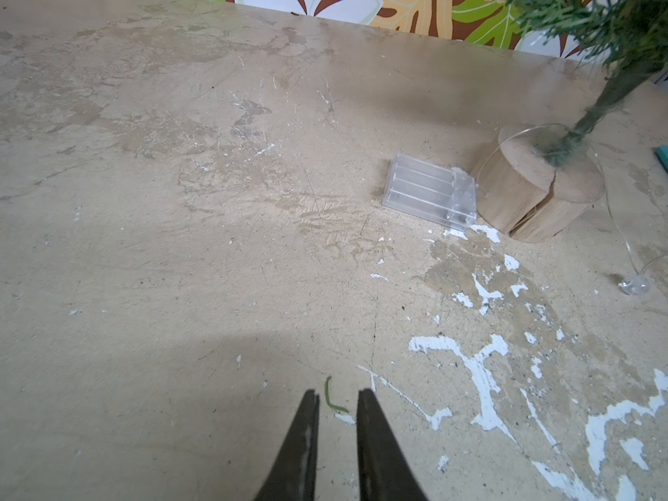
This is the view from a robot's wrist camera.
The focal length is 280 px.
**Question:** Work out whether pixel (74, 158) or pixel (208, 471) is the more distant one.
**Answer:** Pixel (74, 158) is more distant.

**Question:** Work out whether pixel (503, 433) or pixel (291, 478) is the more distant one.
**Answer:** Pixel (503, 433) is more distant.

**Question:** Work out whether pixel (550, 71) or pixel (454, 416) is the more distant one.
**Answer:** Pixel (550, 71) is more distant.

**Question:** Quick one: depth of pixel (231, 191)?
**Answer:** That's 0.225 metres.

**Question:** Please determine how far apart pixel (291, 478) and pixel (231, 191) are.
**Answer:** ~0.200 metres

**Question:** Pixel (454, 416) to pixel (208, 471), how far?
**Answer:** Around 0.133 metres, point to point.

